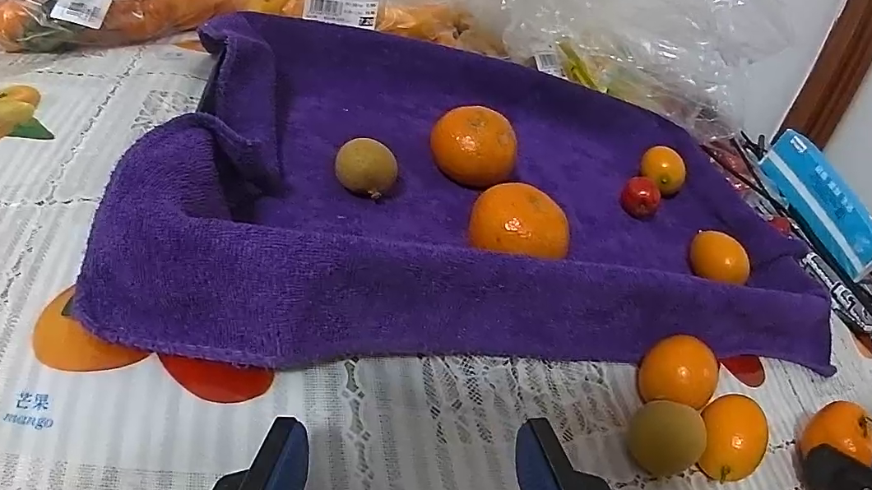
**If the small red fruit at (x=641, y=197) were pushed directly toward the centre of the photo, which way would it move in the image, left or right?
A: left B: right**
A: left

**If you cropped inward from the left edge of this photo, which would be cut off first, the small red fruit at (x=641, y=197) or the brown fruit at (x=367, y=167)?
A: the brown fruit B: the small red fruit**
A: the brown fruit

